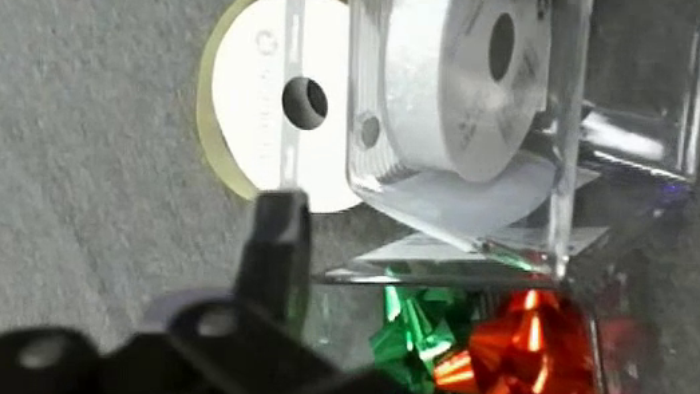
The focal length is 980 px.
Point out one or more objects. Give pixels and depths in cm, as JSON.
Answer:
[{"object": "white ribbon spool", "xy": [478, 42], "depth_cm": 25.6}]

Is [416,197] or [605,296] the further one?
[605,296]

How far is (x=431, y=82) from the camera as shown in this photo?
260mm

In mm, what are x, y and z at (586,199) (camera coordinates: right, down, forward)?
(72, 0, 294)

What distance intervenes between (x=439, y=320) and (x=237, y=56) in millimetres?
127

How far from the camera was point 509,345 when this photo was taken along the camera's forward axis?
0.31 metres

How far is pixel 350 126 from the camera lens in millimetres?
282

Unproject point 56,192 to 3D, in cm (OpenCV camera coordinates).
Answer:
(-13.8, -0.3, 47.3)

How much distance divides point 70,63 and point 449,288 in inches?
8.68

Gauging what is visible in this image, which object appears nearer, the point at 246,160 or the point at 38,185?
the point at 246,160

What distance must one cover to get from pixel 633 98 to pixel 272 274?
0.19m

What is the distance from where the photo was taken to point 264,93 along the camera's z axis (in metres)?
0.37

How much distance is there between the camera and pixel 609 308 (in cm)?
33.2

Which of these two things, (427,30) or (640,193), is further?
(640,193)

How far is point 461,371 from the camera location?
0.32 metres

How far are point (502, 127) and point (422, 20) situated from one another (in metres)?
0.04

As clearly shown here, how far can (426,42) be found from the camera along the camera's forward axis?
10.17 inches

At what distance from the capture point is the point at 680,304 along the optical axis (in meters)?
0.33
